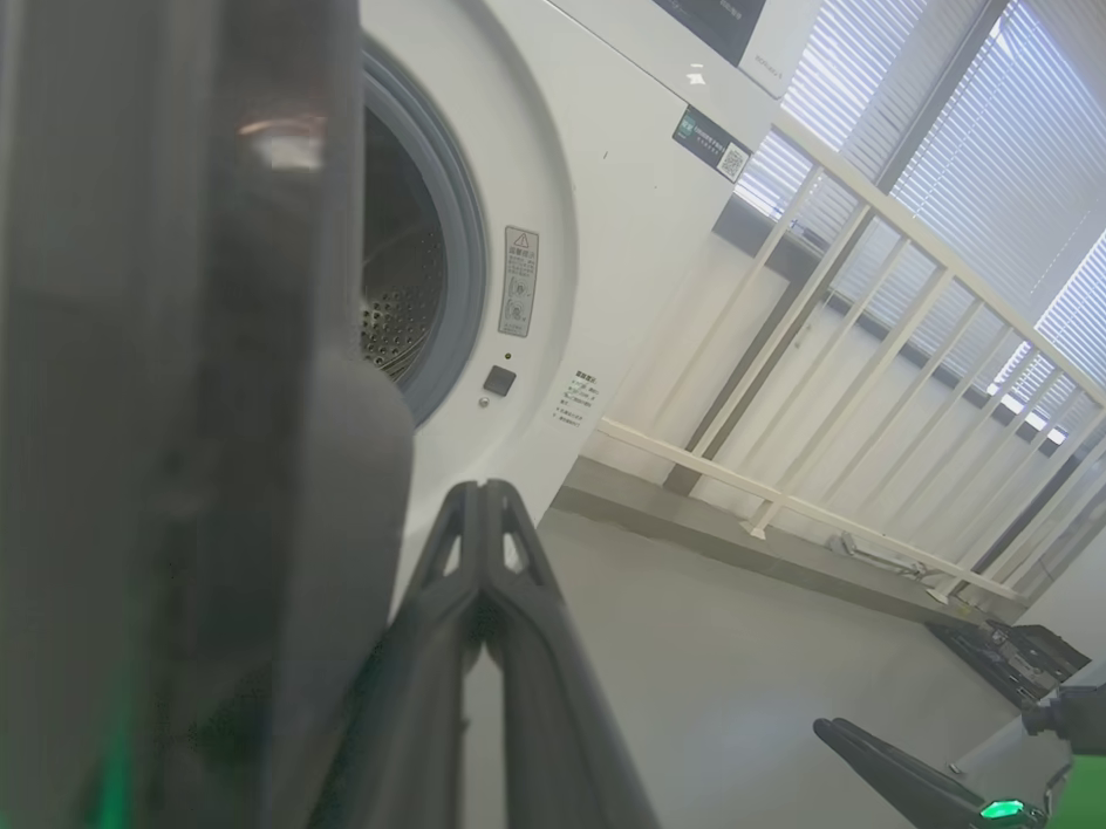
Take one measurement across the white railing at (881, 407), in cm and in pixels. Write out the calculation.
Actual span ≈ 79.2 cm
Edge pixels: (807, 519), (972, 270)
Span in pixels = √((972 − 807)² + (519 − 270)²) = 299 px
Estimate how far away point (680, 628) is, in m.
1.15
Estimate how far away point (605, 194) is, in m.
0.40
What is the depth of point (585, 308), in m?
0.44
